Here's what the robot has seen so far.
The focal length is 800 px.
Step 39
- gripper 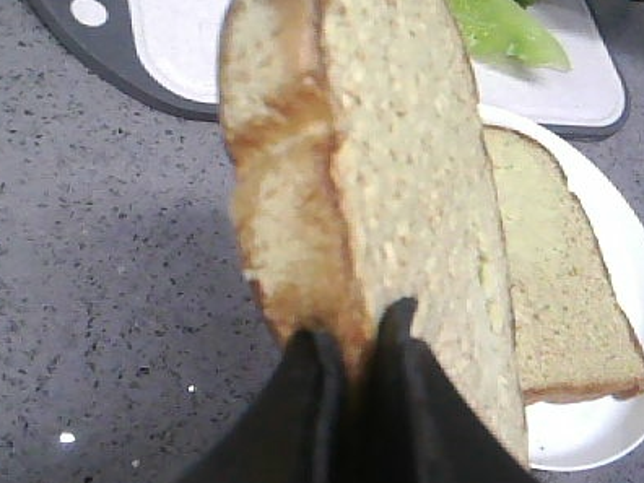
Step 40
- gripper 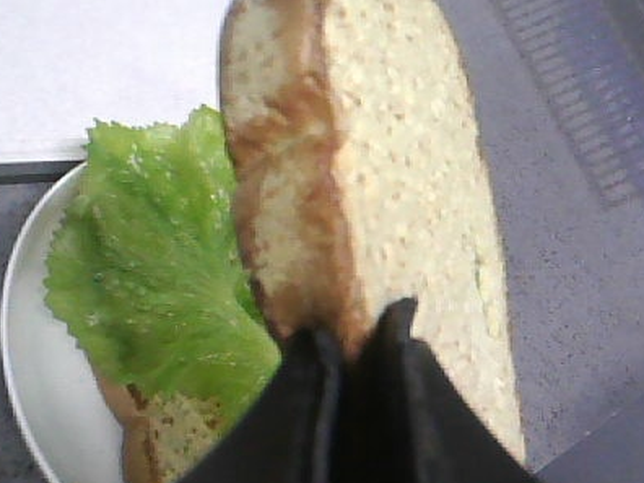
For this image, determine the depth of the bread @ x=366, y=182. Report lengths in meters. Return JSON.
{"result_m": 0.121}
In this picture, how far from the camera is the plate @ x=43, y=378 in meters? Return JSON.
{"result_m": 0.285}
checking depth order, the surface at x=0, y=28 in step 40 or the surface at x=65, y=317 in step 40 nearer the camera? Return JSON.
{"result": "surface at x=65, y=317 in step 40"}
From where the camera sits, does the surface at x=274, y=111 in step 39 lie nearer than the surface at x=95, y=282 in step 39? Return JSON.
{"result": true}
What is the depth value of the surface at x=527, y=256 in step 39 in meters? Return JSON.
{"result_m": 0.351}
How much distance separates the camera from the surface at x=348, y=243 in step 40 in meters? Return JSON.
{"result_m": 0.114}
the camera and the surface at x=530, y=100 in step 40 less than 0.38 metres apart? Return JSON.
{"result": false}
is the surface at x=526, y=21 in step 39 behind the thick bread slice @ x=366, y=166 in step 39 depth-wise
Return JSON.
{"result": true}
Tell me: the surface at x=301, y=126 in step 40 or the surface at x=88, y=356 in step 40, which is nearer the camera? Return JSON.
{"result": "surface at x=301, y=126 in step 40"}
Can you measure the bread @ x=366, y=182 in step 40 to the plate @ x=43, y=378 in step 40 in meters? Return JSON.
{"result_m": 0.201}
